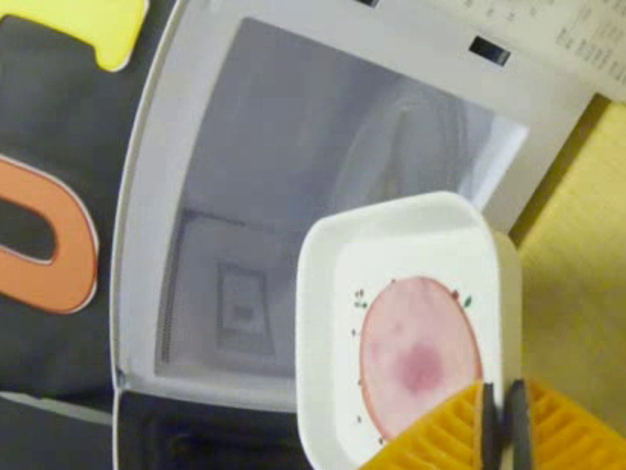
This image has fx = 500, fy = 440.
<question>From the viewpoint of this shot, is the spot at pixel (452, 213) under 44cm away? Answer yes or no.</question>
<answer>Yes.</answer>
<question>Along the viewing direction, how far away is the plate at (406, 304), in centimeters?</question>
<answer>20.1cm, roughly.</answer>
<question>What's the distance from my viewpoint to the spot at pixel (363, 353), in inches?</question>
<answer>It's 8.8in away.</answer>
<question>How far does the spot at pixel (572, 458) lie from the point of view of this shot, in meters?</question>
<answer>Approximately 0.089m.</answer>
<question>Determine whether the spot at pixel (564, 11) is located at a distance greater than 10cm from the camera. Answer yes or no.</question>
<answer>Yes.</answer>
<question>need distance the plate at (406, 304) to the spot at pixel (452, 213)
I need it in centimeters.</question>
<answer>It comes to 5.1cm.</answer>
